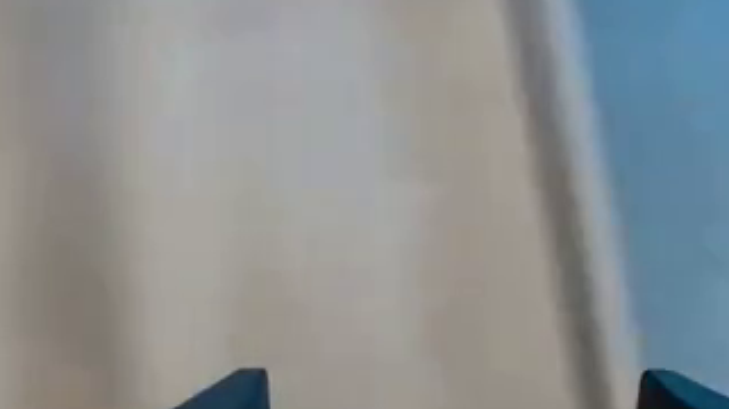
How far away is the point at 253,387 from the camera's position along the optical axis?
0.10m

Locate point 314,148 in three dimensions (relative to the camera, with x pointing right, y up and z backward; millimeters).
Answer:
(-23, 25, -343)

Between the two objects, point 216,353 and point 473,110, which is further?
point 473,110

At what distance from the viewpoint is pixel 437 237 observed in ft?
1.10

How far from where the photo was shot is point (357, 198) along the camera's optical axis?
1.112 ft

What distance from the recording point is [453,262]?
33.4cm

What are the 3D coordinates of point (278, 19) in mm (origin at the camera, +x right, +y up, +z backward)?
(-40, 87, -357)

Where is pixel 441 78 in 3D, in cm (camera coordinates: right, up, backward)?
(3.7, 5.9, -35.7)

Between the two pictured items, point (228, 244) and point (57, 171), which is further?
point (57, 171)

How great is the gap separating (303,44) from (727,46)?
117.6cm

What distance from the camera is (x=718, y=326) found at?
115.5 cm

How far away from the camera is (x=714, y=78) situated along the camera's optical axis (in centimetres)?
128.0

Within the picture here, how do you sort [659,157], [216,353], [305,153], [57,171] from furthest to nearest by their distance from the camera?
[659,157], [57,171], [305,153], [216,353]

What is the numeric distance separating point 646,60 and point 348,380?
112.6 cm

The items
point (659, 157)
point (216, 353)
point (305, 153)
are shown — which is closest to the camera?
point (216, 353)

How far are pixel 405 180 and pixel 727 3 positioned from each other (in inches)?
48.08

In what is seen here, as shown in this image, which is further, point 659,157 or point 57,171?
point 659,157

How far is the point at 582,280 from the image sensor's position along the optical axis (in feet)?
1.11

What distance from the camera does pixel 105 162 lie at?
0.38m

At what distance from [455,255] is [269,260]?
0.08 meters

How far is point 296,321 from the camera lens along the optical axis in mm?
323

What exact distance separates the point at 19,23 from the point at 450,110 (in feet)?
0.75

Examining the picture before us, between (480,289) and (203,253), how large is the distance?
125mm
